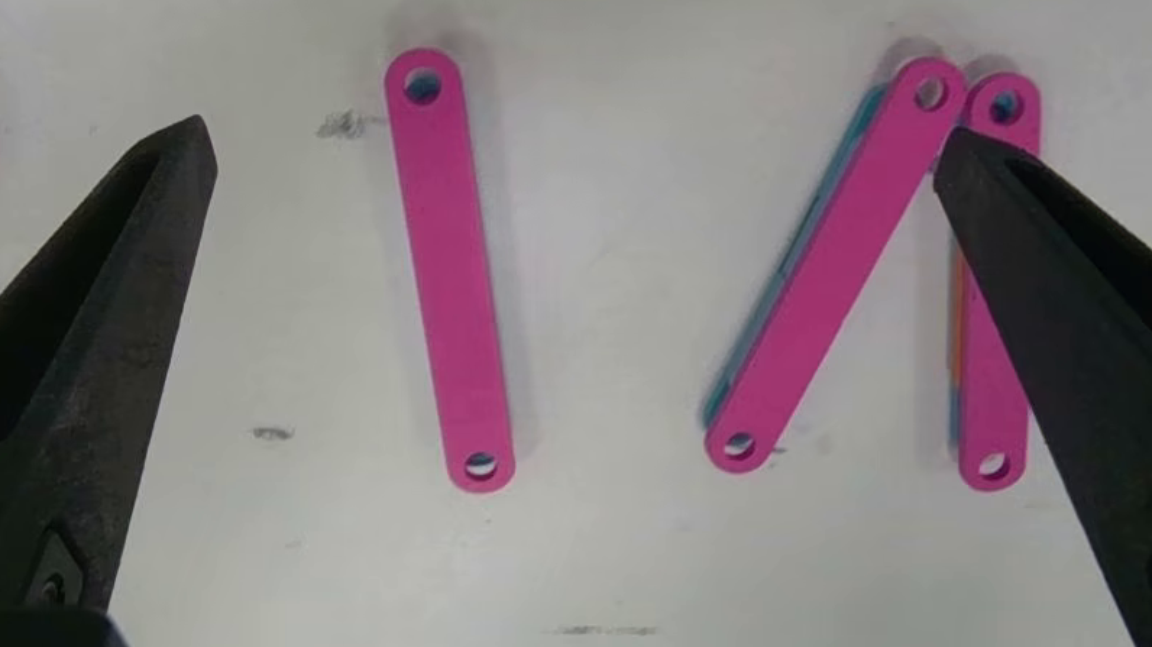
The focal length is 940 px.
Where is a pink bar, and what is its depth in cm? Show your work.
Position in the image: (423, 84)
Edge pixels: (416, 275), (486, 265)
Span in pixels = sqrt((486 - 416)**2 + (275 - 265)**2) = 71 px
Physical span ~ 1.9 cm
Distance = focal length * physical span / span in pixels = 940 * 1.9 / 71 = 25.2 cm
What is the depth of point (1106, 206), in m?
0.273
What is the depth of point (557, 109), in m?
0.253
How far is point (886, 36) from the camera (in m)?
0.253
